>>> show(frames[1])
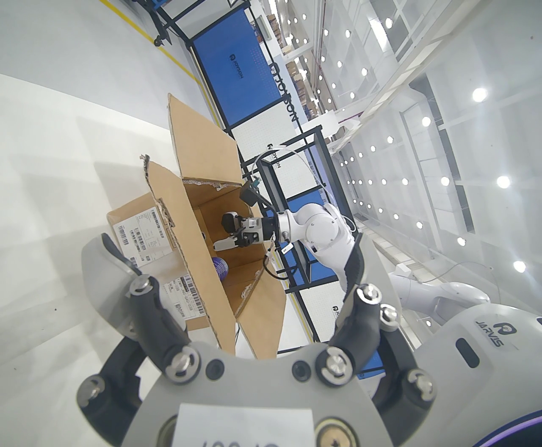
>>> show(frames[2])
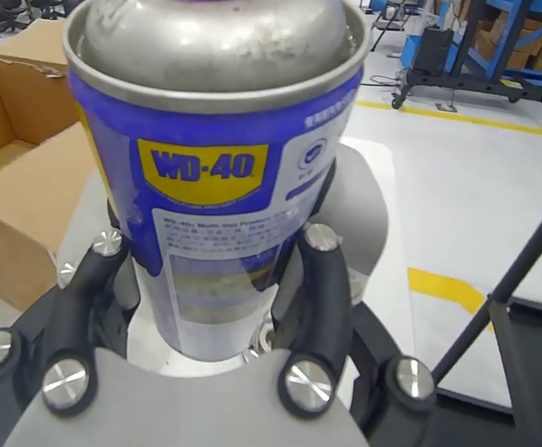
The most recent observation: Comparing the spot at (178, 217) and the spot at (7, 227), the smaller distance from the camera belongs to the spot at (178, 217).
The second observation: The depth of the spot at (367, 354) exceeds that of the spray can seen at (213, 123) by 0.04 meters.
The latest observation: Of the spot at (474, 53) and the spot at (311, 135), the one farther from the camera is the spot at (474, 53).
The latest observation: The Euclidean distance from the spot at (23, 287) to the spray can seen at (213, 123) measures 0.29 meters.
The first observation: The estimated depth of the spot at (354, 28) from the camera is 3.92 meters.
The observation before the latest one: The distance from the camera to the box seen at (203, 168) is 0.36 meters.
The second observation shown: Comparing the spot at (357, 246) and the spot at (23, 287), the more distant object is the spot at (23, 287).
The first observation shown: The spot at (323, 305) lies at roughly 3.55 meters from the camera.
